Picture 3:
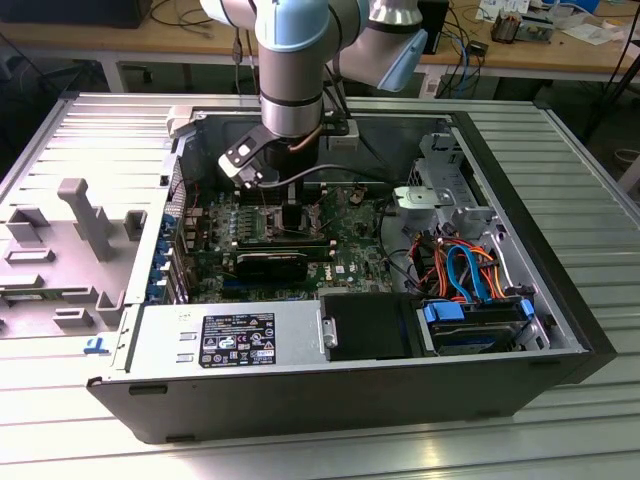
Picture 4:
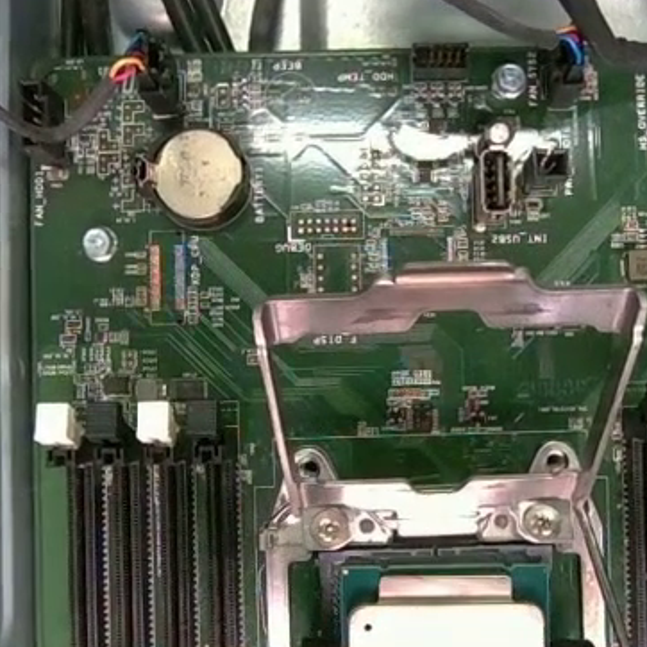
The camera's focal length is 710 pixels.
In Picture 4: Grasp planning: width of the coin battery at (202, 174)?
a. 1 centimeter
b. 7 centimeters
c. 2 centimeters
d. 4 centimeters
c

